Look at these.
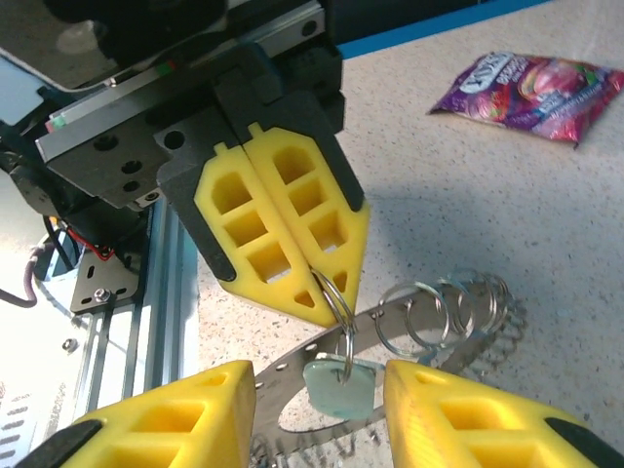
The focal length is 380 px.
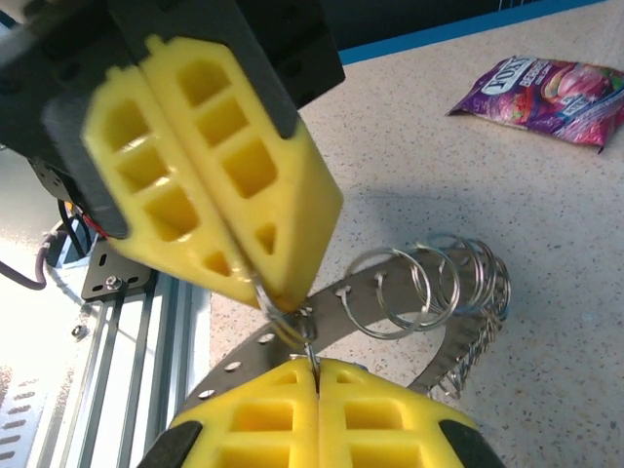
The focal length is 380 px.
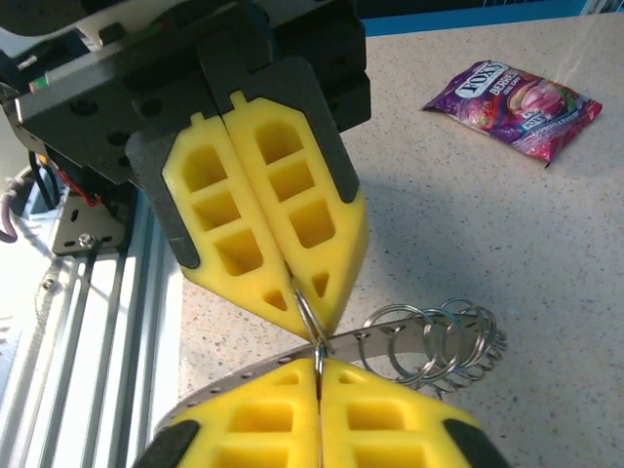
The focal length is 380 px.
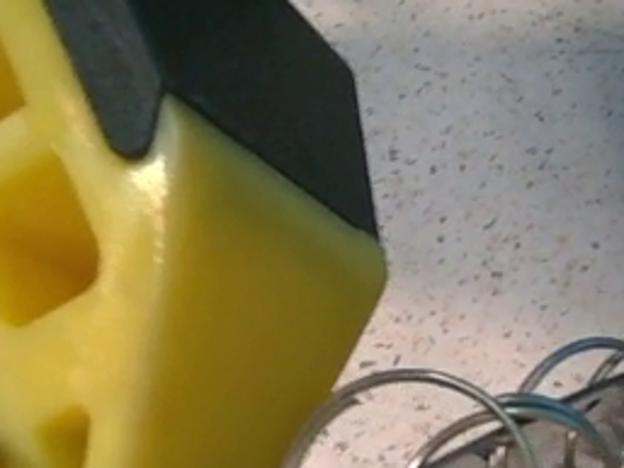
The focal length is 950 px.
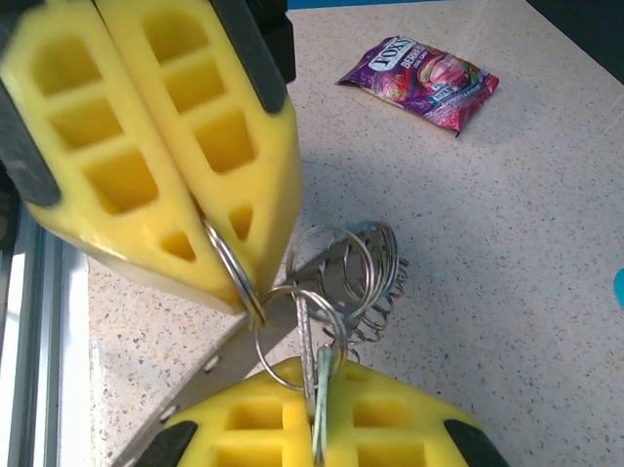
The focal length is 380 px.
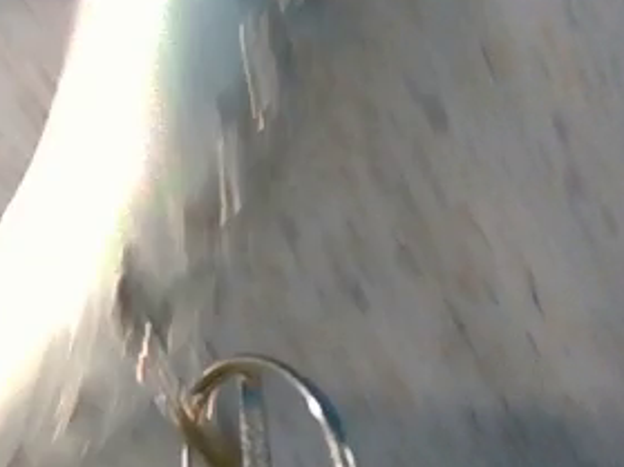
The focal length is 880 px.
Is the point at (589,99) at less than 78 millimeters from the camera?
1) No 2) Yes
1) No
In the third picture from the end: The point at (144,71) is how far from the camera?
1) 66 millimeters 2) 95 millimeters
1) 66 millimeters
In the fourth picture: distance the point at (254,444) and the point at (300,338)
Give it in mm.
9 millimeters
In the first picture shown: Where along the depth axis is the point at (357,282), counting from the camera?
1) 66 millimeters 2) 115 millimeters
2) 115 millimeters
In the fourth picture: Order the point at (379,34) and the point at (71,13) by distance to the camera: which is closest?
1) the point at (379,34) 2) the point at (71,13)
2) the point at (71,13)
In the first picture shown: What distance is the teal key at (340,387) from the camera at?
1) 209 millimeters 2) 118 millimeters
2) 118 millimeters
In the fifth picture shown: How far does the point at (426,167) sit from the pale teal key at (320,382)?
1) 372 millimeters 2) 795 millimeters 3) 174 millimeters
1) 372 millimeters
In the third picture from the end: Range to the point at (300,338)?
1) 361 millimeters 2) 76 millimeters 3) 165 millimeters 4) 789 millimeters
2) 76 millimeters
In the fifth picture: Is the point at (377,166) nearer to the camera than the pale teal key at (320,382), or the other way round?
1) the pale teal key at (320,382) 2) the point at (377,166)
1) the pale teal key at (320,382)
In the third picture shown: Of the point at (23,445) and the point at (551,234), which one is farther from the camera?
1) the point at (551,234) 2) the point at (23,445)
1) the point at (551,234)
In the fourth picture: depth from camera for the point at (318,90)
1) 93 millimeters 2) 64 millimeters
1) 93 millimeters
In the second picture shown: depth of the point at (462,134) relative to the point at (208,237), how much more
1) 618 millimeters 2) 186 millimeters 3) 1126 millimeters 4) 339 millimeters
4) 339 millimeters
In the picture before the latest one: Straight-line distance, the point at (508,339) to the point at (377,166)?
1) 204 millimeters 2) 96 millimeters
1) 204 millimeters
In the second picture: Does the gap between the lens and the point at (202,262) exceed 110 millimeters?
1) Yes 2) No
2) No
